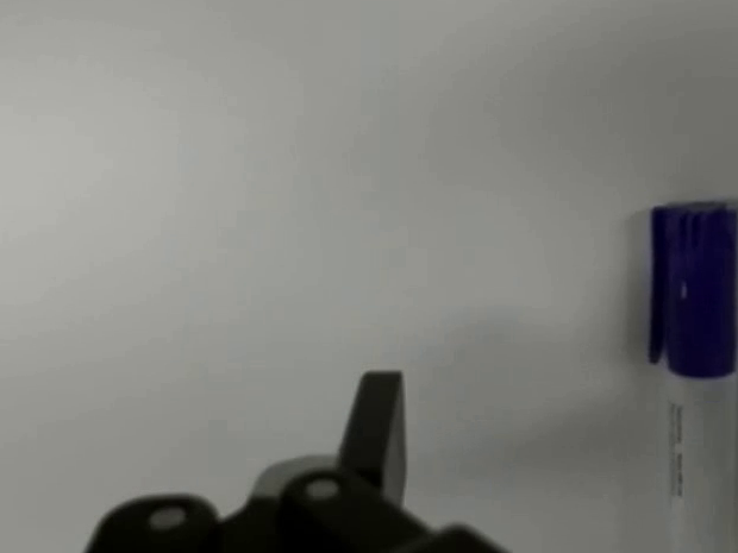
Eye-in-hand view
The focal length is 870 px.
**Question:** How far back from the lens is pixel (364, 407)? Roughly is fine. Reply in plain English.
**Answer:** Seen from the camera, pixel (364, 407) lies at a depth of 14cm.

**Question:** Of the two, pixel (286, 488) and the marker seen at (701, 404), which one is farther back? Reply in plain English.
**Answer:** Between the marker seen at (701, 404) and pixel (286, 488), the one that lies farther from the camera is the marker seen at (701, 404).

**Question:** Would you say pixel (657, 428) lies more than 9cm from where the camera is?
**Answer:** Yes.

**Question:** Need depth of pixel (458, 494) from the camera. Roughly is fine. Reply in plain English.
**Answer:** From the viewpoint of this photo, pixel (458, 494) is 23cm away.

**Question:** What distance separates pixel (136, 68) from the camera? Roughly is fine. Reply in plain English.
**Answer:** Seen from the camera, pixel (136, 68) lies at a depth of 22cm.

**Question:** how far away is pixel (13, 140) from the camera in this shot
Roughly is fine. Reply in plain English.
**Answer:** The camera's distance to pixel (13, 140) comes out to 24cm.

